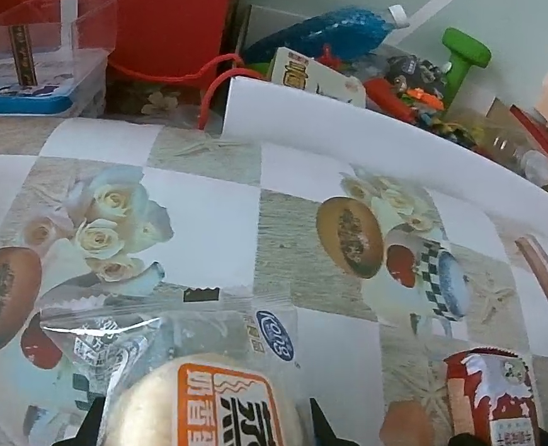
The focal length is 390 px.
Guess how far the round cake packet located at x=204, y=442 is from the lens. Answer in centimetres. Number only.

7

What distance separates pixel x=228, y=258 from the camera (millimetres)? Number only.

171

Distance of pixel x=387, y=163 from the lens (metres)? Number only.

0.28

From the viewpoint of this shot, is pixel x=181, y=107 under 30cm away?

no

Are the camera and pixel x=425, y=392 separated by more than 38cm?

no

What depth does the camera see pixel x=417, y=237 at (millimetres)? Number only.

219

